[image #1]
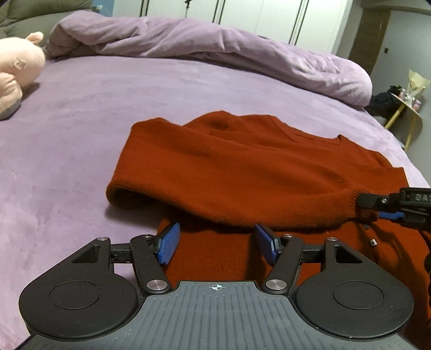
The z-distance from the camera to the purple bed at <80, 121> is 267 mm.
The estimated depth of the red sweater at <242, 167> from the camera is 206 mm.
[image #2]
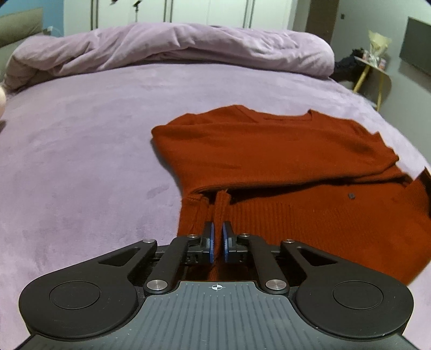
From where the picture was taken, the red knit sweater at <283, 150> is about 257 mm away.
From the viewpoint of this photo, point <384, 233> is 167 mm away.
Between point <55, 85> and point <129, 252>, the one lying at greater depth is point <55, 85>.
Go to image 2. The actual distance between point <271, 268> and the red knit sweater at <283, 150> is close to 211 mm.
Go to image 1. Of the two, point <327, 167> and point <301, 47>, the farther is point <301, 47>.
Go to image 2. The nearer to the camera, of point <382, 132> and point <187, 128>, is point <187, 128>.
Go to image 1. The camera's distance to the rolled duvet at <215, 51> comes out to 667 mm.
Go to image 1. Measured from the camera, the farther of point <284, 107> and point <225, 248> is point <284, 107>.
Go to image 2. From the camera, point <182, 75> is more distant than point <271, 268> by 469 mm.
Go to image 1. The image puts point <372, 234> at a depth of 177 mm.
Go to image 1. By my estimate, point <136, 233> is 159 mm from the camera.
